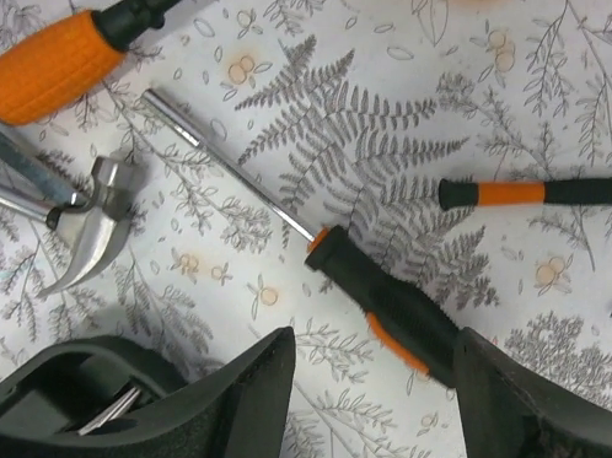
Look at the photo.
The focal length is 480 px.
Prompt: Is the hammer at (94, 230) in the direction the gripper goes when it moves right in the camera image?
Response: No

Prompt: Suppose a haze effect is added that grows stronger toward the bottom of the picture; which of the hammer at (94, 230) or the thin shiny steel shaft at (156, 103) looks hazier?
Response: The hammer

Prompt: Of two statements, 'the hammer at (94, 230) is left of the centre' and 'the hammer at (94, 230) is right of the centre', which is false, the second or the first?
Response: The second

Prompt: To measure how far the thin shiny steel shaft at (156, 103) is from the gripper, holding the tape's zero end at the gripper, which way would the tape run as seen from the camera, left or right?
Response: Left

